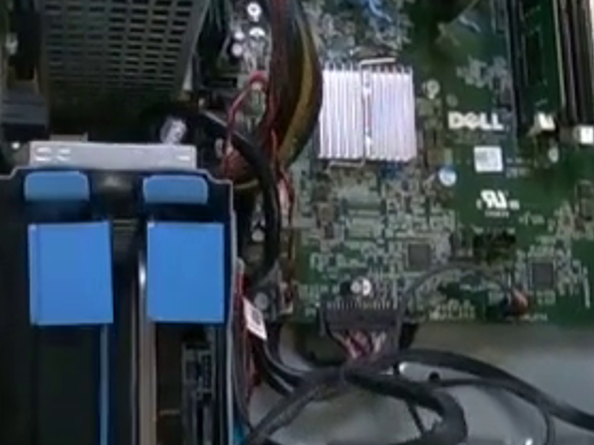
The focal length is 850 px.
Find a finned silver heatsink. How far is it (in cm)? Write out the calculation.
Location: (364, 114)
Edge pixels: (368, 71), (368, 161)
Size in pixels = 161 − 71 = 90 px
Real size ≈ 4.1 cm
Distance = focal length × real size / size in pixels = 850 × 4.1 / 90 = 38.7 cm
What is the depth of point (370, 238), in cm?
37.1
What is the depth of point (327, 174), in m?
0.37
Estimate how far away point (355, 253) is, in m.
0.37
